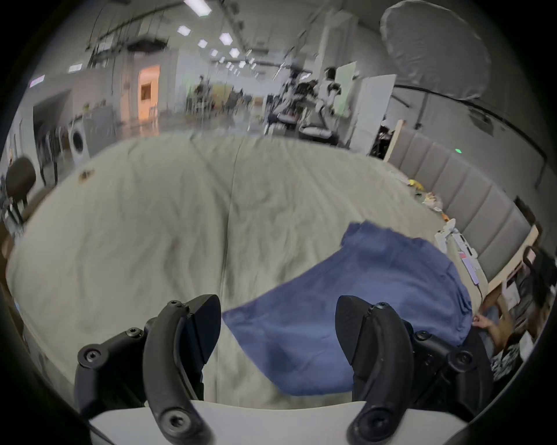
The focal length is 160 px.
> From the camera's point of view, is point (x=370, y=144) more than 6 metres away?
Nope
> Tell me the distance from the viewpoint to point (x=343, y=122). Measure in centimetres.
352 centimetres
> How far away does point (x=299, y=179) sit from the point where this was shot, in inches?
21 inches
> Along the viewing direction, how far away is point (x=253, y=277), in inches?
9 inches
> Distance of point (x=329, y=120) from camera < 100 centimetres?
Nope
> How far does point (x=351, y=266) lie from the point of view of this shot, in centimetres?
28 centimetres
